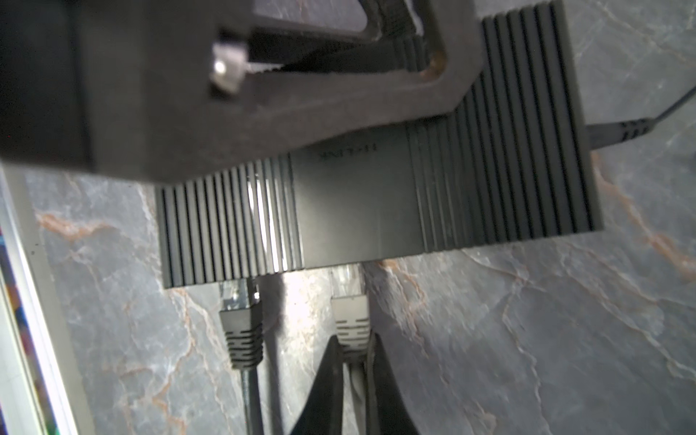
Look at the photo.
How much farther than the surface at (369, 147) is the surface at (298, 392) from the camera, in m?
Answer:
0.030
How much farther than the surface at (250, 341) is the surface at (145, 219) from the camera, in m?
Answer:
0.026
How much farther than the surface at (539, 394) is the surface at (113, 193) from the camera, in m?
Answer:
0.025
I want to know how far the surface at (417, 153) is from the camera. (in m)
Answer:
0.074
